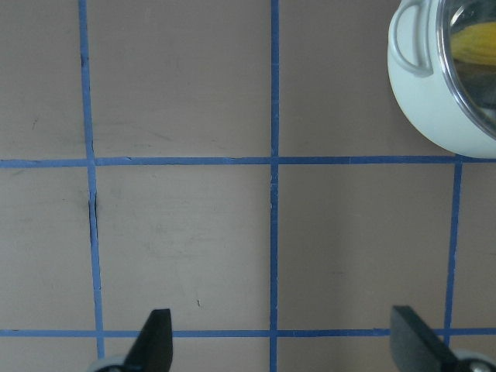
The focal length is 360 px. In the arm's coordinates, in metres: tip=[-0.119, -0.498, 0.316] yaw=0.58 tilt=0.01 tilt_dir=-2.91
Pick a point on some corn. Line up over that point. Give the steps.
Corn: pixel (474, 43)
Where the gripper would land: (262, 206)
Error right in the image ≈ 0.217 m
Error up in the image ≈ 0.182 m
Image right, in the arm's axes = (cos(yaw), sin(yaw)) = (cos(0.58), sin(0.58)) = (0.836, 0.548)
Image up, in the arm's axes = (-sin(yaw), cos(yaw)) = (-0.548, 0.836)
Move = error right * image right + error up * image up = 0.217 * (0.836, 0.548) + 0.182 * (-0.548, 0.836) = (0.082, 0.271) m
New position = tip + move = (-0.119, -0.498) + (0.082, 0.271) = (-0.037, -0.227) m
Distance to move = sqrt(0.082^2 + 0.271^2) = 0.283 m
Lined up before the move (within 0.02 m)? 0.283 >= 0.02, so no
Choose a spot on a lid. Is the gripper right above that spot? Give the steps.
Lid: pixel (466, 25)
Where the gripper would land: (262, 206)
Error right in the image ≈ 0.226 m
Error up in the image ≈ 0.210 m
Image right, in the arm's axes = (cos(yaw), sin(yaw)) = (cos(0.58), sin(0.58)) = (0.836, 0.548)
Image up, in the arm's axes = (-sin(yaw), cos(yaw)) = (-0.548, 0.836)
Move = error right * image right + error up * image up = 0.226 * (0.836, 0.548) + 0.210 * (-0.548, 0.836) = (0.074, 0.299) m
New position = tip + move = (-0.119, -0.498) + (0.074, 0.299) = (-0.045, -0.199) m
Distance to move = sqrt(0.074^2 + 0.299^2) = 0.308 m
Lined up (within 0.02 m)? 0.308 >= 0.02, so no
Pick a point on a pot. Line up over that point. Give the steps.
Pot: pixel (442, 48)
Where the gripper would land: (262, 206)
Error right in the image ≈ 0.158 m
Error up in the image ≈ 0.163 m
Image right, in the arm's axes = (cos(yaw), sin(yaw)) = (cos(0.58), sin(0.58)) = (0.836, 0.548)
Image up, in the arm's axes = (-sin(yaw), cos(yaw)) = (-0.548, 0.836)
Move = error right * image right + error up * image up = 0.158 * (0.836, 0.548) + 0.163 * (-0.548, 0.836) = (0.043, 0.223) m
New position = tip + move = (-0.119, -0.498) + (0.043, 0.223) = (-0.076, -0.275) m
Distance to move = sqrt(0.043^2 + 0.223^2) = 0.227 m
Lined up before the move (within 0.02 m)? 0.227 >= 0.02, so no
